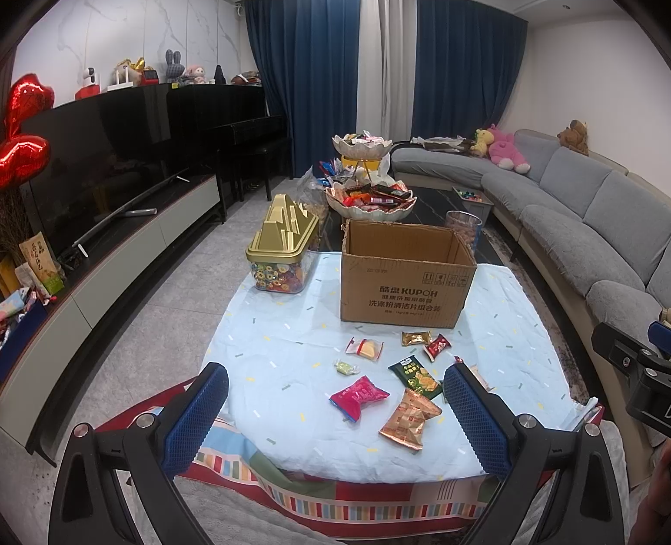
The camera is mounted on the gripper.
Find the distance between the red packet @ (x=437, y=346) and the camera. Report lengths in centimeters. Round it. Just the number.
44
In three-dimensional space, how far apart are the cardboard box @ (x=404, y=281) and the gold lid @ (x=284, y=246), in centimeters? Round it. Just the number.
25
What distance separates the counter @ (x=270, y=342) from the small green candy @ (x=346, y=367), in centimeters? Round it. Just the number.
15
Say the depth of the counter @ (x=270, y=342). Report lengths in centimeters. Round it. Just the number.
48
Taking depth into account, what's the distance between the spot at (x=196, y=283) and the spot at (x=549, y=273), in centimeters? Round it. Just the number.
185
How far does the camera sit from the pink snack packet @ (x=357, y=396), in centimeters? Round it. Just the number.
36
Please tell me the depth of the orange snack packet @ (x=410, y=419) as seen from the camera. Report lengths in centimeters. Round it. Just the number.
32
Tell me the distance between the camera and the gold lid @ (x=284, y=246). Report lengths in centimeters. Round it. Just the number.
54
